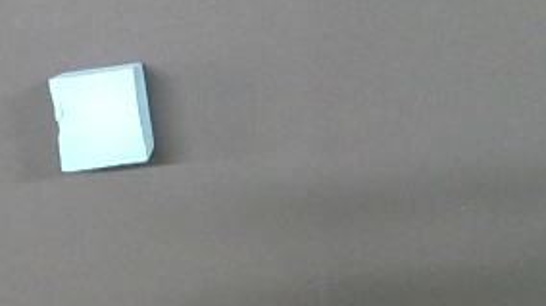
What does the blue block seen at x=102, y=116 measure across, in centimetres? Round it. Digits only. 6
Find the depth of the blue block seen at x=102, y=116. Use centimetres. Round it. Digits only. 50
